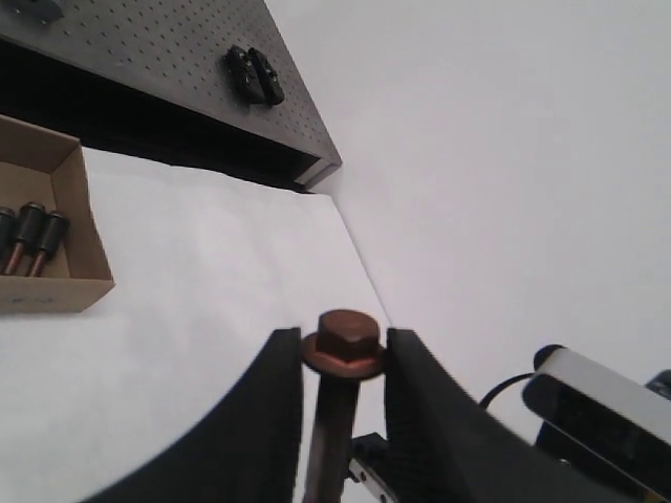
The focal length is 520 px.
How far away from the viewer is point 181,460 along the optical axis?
68mm

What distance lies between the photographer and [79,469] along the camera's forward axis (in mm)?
375

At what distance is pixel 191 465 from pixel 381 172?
0.858 metres

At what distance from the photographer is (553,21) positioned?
2.496 feet

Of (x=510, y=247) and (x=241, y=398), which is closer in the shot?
(x=241, y=398)

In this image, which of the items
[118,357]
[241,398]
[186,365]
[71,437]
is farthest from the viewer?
[186,365]

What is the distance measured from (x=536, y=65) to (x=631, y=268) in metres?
0.319

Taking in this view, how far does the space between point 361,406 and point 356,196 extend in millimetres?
380

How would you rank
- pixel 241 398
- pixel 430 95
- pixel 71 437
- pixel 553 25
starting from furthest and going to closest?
pixel 430 95, pixel 553 25, pixel 71 437, pixel 241 398

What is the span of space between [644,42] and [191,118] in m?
0.605

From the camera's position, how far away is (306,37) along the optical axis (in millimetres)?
1015

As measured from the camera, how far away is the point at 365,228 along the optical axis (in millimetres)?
922

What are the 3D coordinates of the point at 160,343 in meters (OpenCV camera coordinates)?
(-0.165, 0.107, 0.490)

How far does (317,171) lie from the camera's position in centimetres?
92.6

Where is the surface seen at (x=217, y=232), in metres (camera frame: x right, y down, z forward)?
(-0.148, 0.004, 0.646)

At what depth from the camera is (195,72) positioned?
27.11 inches

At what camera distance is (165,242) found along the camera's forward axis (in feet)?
1.846

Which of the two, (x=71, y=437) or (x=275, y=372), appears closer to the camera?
(x=275, y=372)

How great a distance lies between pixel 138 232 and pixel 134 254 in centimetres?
2.9

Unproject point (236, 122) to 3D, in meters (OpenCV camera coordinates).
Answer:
(-0.137, -0.147, 0.711)

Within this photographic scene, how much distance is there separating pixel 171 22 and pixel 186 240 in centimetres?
31.8

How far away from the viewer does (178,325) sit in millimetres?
517
